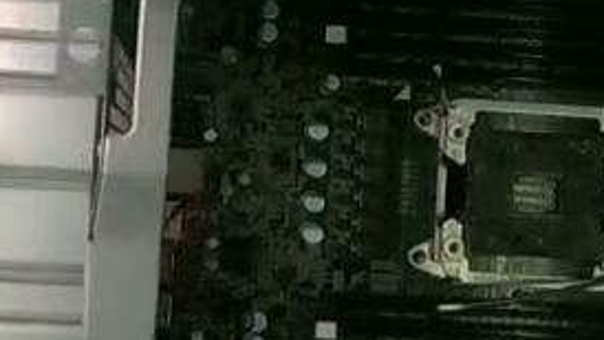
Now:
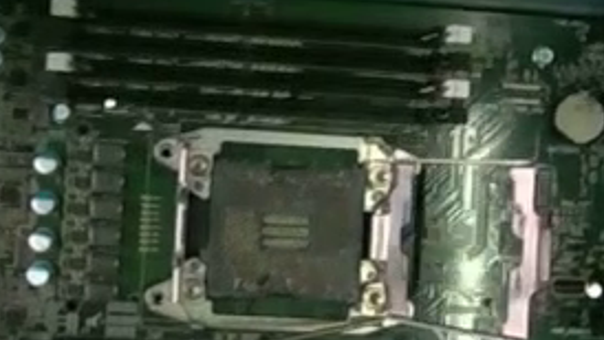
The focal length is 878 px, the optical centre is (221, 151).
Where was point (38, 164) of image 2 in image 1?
[311, 131]
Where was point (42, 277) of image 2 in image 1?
[318, 236]
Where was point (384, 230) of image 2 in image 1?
out of view
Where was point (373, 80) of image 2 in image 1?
out of view
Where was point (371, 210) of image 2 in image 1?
out of view
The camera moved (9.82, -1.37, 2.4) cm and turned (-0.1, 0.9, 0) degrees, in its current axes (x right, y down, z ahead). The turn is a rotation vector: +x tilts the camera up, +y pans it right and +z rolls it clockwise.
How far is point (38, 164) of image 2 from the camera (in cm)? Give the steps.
Match in image 1: (311, 131)
Lens distortion: small
With the camera's turn undone = (311, 131) rotated by (0.1, -0.9, 0) degrees = (297, 129)
Parallax in x = 297 - 38 = 259 px
Pixels from centre = 297 - 221 = 76 px
Depth = (focal length * move right - pixels from centre * move ahead) / parallax = (878 * 9.82 - 76 * 2.4) / 259 = (8621.96 - 182.4) / 259 = 8439.56 / 259 = 32.6 cm
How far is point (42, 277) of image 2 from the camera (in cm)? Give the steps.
Match in image 1: (318, 236)
Lens distortion: small
With the camera's turn undone = (318, 236) rotated by (0.1, -0.9, 0) degrees = (304, 234)
Parallax in x = 304 - 42 = 262 px
Pixels from centre = 304 - 221 = 83 px
Depth = (focal length * move right - pixels from centre * move ahead) / parallax = (878 * 9.82 - 83 * 2.4) / 262 = (8621.96 - 199.2) / 262 = 8422.76 / 262 = 32.1 cm
